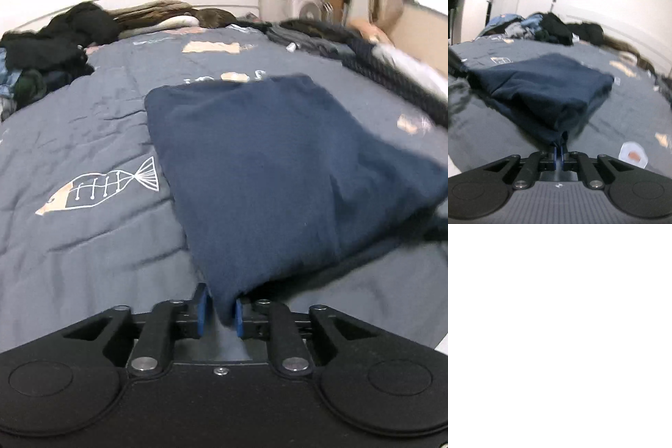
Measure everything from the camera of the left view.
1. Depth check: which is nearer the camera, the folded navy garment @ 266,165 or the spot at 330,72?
the folded navy garment @ 266,165
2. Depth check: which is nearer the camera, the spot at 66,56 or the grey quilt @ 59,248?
the grey quilt @ 59,248
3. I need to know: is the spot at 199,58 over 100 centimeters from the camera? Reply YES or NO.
NO
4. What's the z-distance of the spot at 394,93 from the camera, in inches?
19.2 inches
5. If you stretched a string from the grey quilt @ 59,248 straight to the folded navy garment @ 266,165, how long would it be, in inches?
7.4 inches
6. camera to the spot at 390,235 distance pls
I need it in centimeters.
18.7 centimeters
